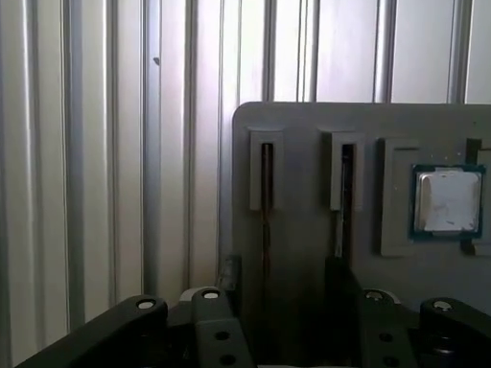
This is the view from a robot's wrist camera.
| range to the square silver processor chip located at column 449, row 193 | 18 centimetres |
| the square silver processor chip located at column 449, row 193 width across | 3 centimetres |
